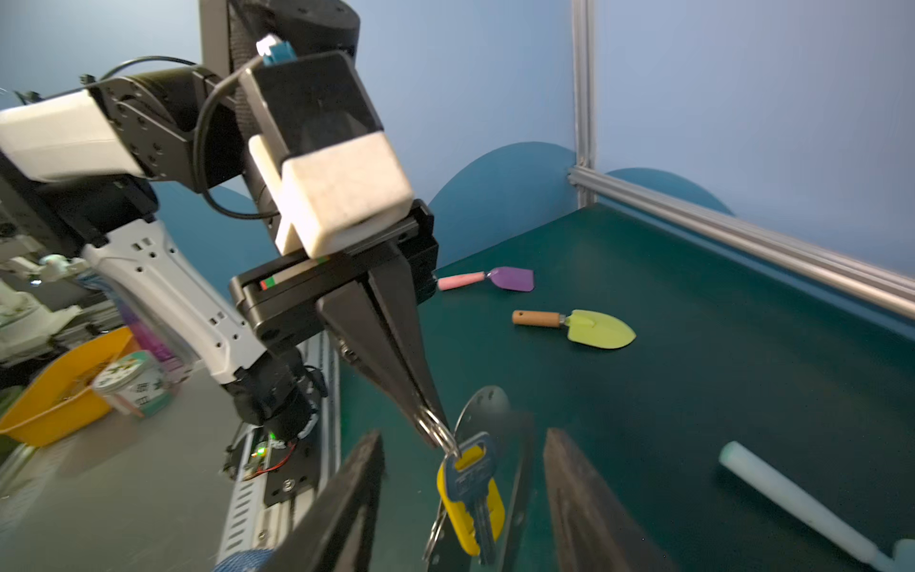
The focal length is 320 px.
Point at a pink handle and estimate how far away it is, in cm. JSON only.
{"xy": [459, 280], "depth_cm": 68.7}
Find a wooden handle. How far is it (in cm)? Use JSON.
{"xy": [522, 316], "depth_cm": 55.3}
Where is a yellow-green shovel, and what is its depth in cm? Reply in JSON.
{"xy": [598, 330], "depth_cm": 50.3}
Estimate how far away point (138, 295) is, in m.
0.34
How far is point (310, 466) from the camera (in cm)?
43.4
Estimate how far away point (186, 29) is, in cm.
50.9
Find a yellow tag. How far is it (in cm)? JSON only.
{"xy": [462, 521], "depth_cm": 12.4}
